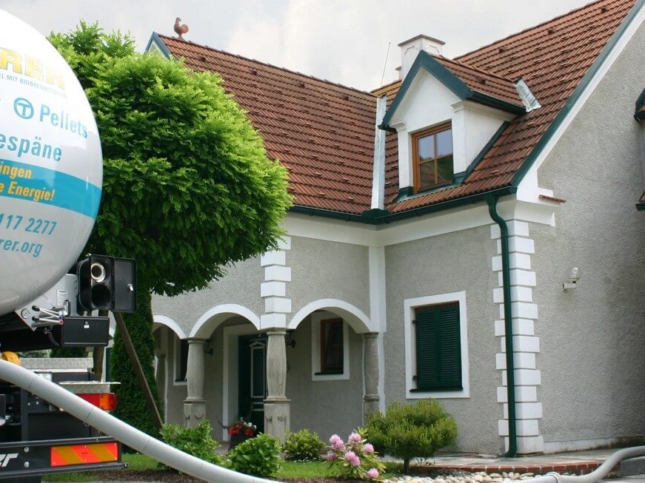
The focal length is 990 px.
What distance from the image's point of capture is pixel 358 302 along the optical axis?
54.7 ft

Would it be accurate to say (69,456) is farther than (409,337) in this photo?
No

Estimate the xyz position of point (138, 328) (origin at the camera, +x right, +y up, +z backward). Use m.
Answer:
(-2.77, -1.32, -14.93)

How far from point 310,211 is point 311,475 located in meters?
5.92

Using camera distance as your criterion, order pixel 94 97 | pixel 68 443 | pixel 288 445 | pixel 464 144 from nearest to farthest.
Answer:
pixel 68 443, pixel 94 97, pixel 288 445, pixel 464 144

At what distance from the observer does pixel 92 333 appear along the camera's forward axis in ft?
27.3

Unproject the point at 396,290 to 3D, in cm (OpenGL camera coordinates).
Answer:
(123, -81, -1669)

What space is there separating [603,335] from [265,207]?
6.91 metres

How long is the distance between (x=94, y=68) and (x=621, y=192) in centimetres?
943

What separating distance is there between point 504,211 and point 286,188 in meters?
3.36

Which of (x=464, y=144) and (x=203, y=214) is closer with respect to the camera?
(x=203, y=214)

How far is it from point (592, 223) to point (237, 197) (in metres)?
7.15

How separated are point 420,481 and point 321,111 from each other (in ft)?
31.2

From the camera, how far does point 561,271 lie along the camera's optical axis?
615 inches

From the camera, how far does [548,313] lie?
15.2 metres

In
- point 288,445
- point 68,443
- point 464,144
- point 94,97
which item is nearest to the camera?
point 68,443

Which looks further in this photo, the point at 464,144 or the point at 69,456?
the point at 464,144

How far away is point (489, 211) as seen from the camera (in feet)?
49.7

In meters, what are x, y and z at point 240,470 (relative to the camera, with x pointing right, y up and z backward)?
(-0.83, -2.31, -10.08)

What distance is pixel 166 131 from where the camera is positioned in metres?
11.1

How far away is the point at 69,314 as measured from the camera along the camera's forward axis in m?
8.41

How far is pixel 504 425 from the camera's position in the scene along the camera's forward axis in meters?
14.6

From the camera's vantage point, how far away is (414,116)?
16968 mm
